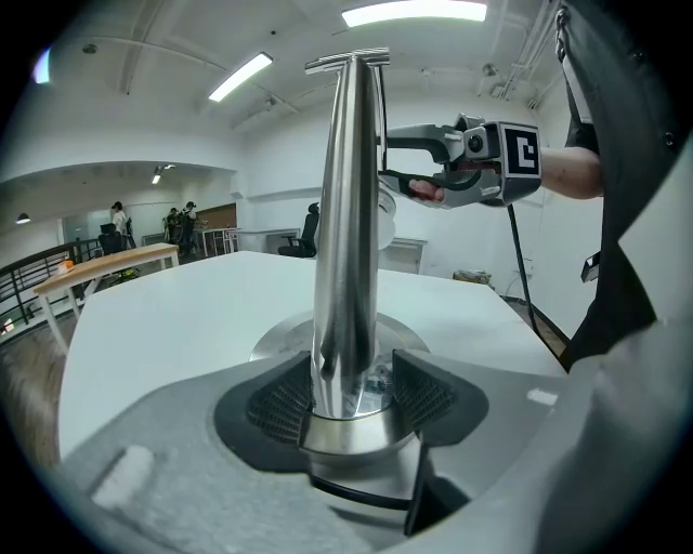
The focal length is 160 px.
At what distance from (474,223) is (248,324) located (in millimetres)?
2620

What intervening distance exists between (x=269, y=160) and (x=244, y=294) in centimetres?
364.4

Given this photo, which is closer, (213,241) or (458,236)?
(458,236)

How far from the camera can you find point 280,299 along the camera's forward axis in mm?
280

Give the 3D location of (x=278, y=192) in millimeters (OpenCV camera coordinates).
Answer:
(-1365, -1551, 2856)

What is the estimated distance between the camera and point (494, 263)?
187.3cm

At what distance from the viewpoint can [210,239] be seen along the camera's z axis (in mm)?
3731

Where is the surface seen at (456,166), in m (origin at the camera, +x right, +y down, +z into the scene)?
(0.126, -0.124, 0.152)

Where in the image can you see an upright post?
(349, 239)

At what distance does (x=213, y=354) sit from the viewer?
14.3 centimetres

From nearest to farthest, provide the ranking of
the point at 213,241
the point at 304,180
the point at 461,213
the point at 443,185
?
the point at 443,185 → the point at 461,213 → the point at 304,180 → the point at 213,241

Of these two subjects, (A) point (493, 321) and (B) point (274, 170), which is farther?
(B) point (274, 170)

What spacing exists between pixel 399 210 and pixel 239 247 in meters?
3.90

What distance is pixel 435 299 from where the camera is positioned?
0.958ft

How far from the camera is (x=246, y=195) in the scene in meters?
3.20

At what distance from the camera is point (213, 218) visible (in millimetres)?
3884

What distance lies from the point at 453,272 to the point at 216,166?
480.8 centimetres

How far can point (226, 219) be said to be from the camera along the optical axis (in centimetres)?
366.4
